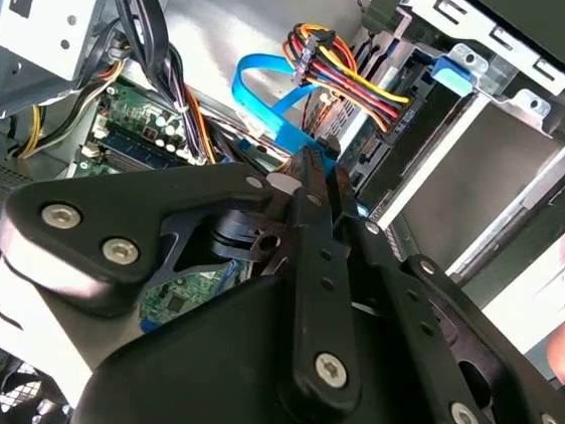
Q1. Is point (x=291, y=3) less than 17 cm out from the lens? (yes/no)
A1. no

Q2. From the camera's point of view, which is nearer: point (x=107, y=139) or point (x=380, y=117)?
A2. point (x=380, y=117)

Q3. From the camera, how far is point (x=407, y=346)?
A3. about 8.0 cm

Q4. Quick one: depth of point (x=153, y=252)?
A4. about 7.6 cm

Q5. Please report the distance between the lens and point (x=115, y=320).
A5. about 7.2 cm

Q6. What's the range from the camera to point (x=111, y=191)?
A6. about 8.5 cm

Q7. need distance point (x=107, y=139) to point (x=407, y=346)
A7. about 29.3 cm

